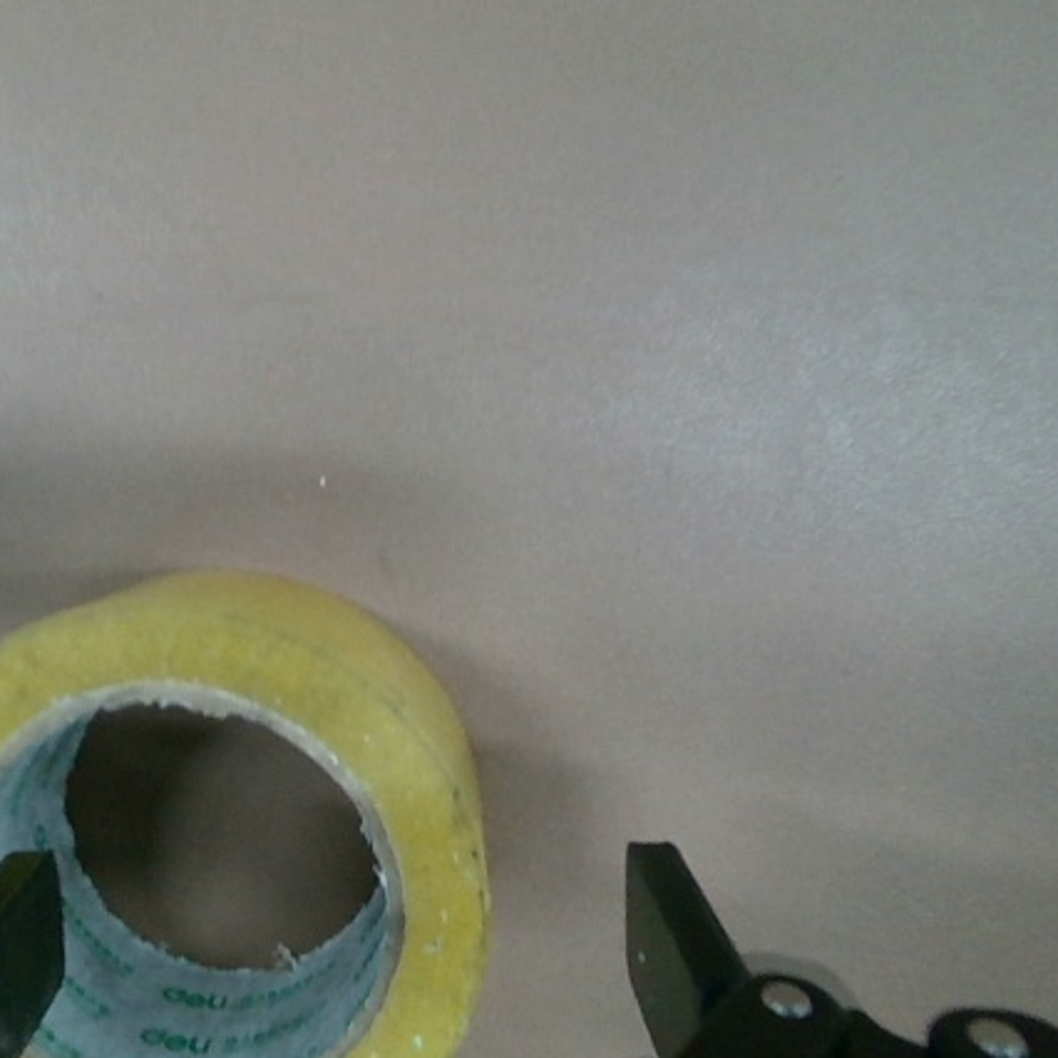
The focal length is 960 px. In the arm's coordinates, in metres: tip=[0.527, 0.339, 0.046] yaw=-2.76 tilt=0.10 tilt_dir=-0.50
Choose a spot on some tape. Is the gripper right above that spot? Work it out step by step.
Tape: pixel (361, 1021)
Going straight down, the gripper lands at: (370, 779)
Gap right in the picture ≈ 0.002 m
Gap up in the picture ≈ -0.033 m
Picture right, in the arm's axes = (cos(yaw), sin(yaw)) = (cos(-2.76), sin(-2.76)) = (-0.928, -0.372)
Picture up, in the arm's axes = (-sin(yaw), cos(yaw)) = (0.372, -0.928)
Move = gap right × picture right + gap up × picture up = 0.002 × (-0.928, -0.372) + (-0.033) × (0.372, -0.928) = (-0.014, 0.030) m
New position = tip + move = (0.527, 0.339) + (-0.014, 0.030) = (0.513, 0.369) m
Distance to move = √((-0.014)² + 0.030²) = 0.033 m
Lined up (within 0.02 m)? 0.033 ≥ 0.02, so no
